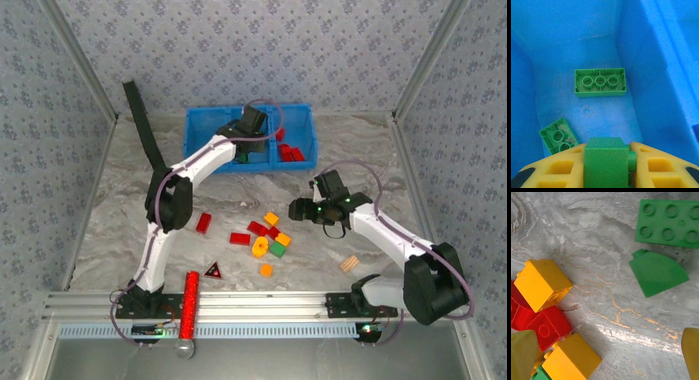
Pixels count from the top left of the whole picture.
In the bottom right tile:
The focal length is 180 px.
For the green wedge at (656, 271), the width is 0.028 m.
In this image, the depth of the bench at (575, 214) is roughly 0.179 m.
The segment joining the green wedge at (656, 271) and the bench at (575, 214) has a length of 0.103 m.
